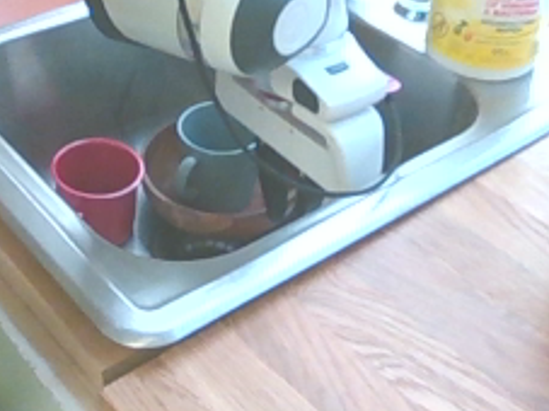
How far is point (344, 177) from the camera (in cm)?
75.9
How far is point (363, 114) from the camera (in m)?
0.756
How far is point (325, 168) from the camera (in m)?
0.784
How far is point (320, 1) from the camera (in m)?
0.686
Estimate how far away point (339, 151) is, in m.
0.747
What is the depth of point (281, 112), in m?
0.822
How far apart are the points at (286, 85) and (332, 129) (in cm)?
5.1
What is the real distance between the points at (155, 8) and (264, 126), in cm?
20.9
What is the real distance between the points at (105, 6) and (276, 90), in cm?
15.9
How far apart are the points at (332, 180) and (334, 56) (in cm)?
10.1
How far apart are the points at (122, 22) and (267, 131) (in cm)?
20.0
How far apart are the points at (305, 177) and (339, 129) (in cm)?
9.7
